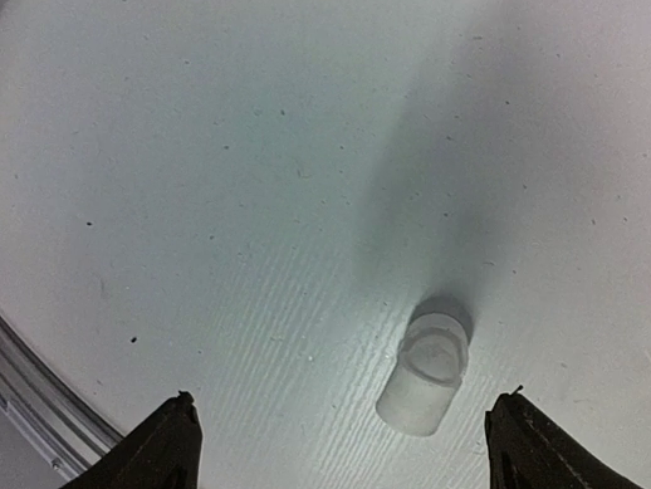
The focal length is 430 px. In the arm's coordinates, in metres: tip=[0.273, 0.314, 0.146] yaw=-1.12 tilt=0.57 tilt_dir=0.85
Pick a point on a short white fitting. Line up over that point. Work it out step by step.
Short white fitting: pixel (425, 387)
Spot straight below the gripper: (412, 311)
Error right in the picture ≈ 0.011 m
Error up in the picture ≈ -0.025 m
Picture right, in the arm's axes = (cos(yaw), sin(yaw)) = (cos(-1.12), sin(-1.12)) = (0.436, -0.900)
Picture up, in the arm's axes = (-sin(yaw), cos(yaw)) = (0.900, 0.436)
Move = error right · picture right + error up · picture up = 0.011 · (0.436, -0.900) + (-0.025) · (0.900, 0.436) = (-0.018, -0.021) m
New position = tip + move = (0.273, 0.314) + (-0.018, -0.021) = (0.255, 0.293) m
Length of the move = √((-0.018)² + (-0.021)²) = 0.028 m
Lined up before the move (within 0.02 m)? 0.028 ≥ 0.02, so no
